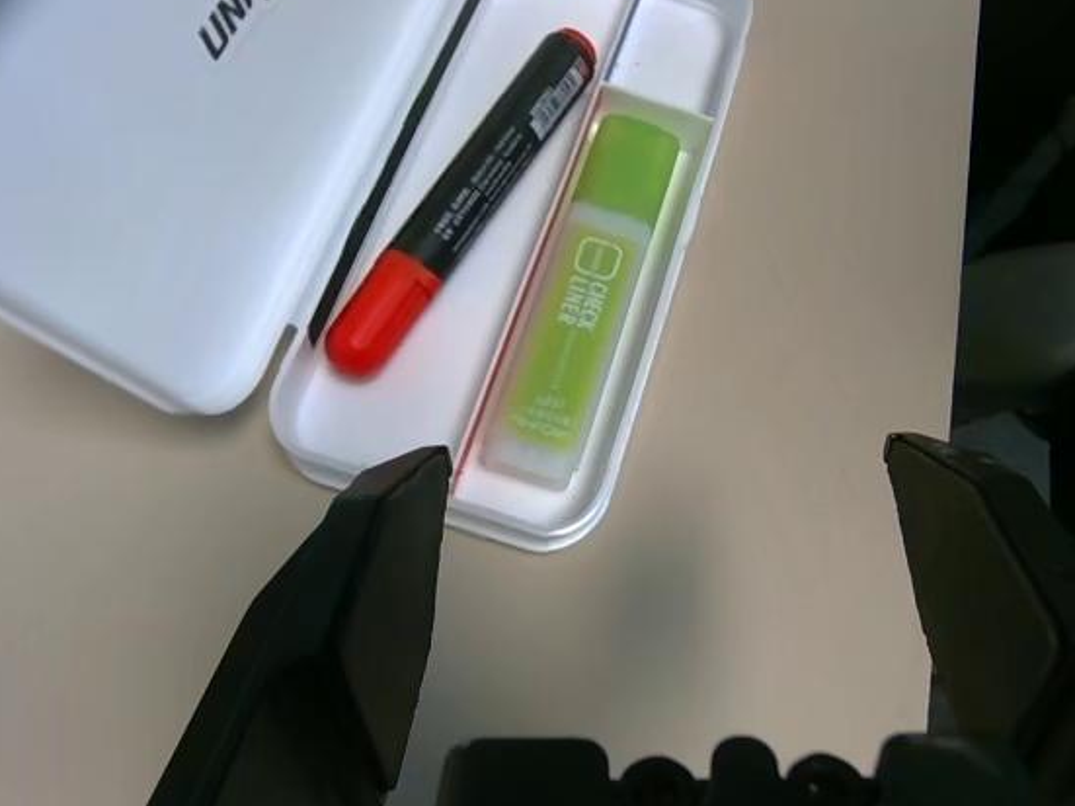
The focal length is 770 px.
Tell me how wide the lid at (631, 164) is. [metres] Looks like 0.025 metres.
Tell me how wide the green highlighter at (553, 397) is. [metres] Looks like 0.024 metres.
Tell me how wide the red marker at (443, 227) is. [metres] Looks like 0.017 metres.
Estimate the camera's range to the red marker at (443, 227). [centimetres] Estimated at 20.6 centimetres.
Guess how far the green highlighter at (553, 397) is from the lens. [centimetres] About 20.1 centimetres.
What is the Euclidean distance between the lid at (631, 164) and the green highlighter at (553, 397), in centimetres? About 8.0 centimetres.
